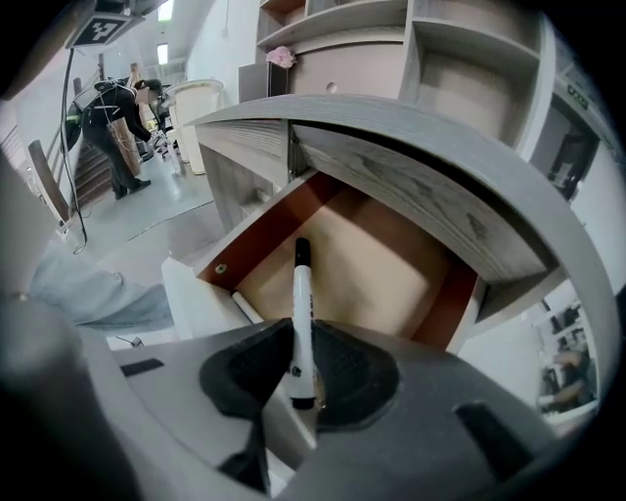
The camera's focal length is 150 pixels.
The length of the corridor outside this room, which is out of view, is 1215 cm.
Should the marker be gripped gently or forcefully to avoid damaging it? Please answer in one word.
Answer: Gently
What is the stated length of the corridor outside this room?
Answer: The corridor is stated to be 1215 cm long.
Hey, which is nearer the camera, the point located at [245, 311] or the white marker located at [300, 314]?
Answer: The white marker
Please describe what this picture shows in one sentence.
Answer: A gripper holds a white marker with a black cap over an open drawer in a grey wooden piece of furniture, while a person in dark clothing bends over in the background.
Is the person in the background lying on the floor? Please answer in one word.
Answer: No
